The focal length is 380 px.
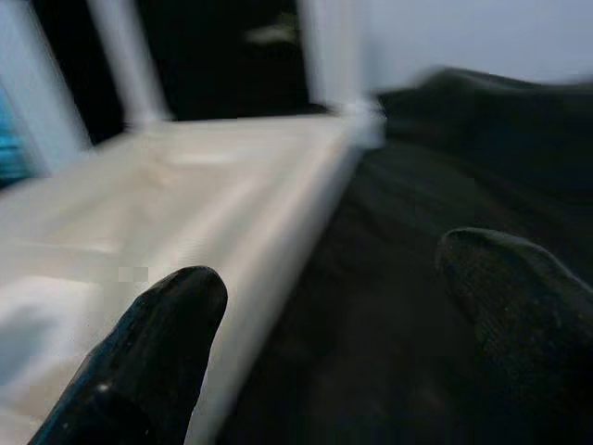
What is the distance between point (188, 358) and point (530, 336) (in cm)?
6.6

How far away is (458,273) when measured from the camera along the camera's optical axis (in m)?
0.090

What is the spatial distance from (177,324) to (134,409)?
1.7 cm

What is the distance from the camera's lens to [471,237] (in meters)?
0.090

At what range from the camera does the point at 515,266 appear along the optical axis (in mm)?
74

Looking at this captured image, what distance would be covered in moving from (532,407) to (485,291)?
0.077 feet

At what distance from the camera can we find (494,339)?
7.6cm

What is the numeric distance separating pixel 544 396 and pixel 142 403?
67mm

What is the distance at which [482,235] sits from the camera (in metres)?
0.088

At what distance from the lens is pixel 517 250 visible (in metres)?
0.076

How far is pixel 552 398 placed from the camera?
2.45 inches

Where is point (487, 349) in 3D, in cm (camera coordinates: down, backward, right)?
(2.7, -7.8, 4.0)

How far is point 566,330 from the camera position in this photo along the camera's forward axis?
0.062 metres

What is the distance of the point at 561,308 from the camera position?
0.064 m

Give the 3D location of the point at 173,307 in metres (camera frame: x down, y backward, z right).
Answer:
(0.017, -0.073, -0.024)

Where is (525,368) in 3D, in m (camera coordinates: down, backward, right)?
(0.027, -0.067, 0.041)
